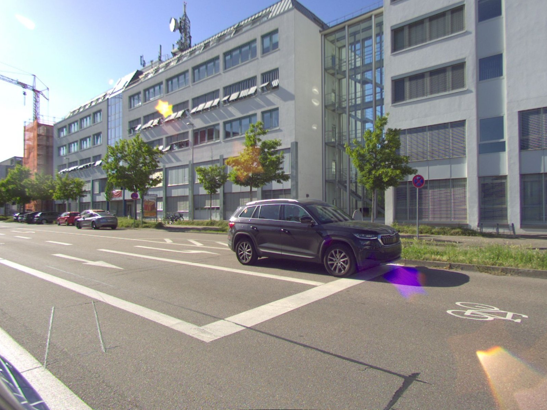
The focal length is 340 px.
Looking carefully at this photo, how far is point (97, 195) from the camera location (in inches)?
2178

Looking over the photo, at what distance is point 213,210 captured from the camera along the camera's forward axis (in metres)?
37.3

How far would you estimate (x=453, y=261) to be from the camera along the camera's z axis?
781cm

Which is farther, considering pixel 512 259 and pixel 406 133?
pixel 406 133

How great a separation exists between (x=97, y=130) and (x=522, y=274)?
60453 mm

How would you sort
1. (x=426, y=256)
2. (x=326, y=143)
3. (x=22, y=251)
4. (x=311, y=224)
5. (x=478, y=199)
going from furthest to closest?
1. (x=326, y=143)
2. (x=478, y=199)
3. (x=22, y=251)
4. (x=426, y=256)
5. (x=311, y=224)

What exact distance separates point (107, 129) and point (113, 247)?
149 ft

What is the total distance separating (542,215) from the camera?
18472 mm

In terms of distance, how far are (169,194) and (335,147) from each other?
21.5m

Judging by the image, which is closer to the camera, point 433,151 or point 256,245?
point 256,245

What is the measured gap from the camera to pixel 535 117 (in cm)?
1857

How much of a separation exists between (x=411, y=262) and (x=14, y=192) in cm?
5929

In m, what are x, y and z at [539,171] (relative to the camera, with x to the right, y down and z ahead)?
(14.57, -1.78, 18.42)

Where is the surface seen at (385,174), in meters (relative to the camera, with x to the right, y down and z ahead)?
(6.25, -1.66, 18.98)

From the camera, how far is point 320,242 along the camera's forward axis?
7.26 metres

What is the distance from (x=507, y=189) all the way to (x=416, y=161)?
17.9 ft

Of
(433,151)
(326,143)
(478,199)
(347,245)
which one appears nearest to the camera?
(347,245)

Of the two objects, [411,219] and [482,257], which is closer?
[482,257]

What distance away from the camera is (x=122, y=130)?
4987 centimetres

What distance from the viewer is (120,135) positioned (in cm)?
5146

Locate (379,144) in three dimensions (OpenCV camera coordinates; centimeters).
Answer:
(642, -359, 2056)

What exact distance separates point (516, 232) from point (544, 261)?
14.6 m

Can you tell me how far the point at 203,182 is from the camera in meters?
31.2
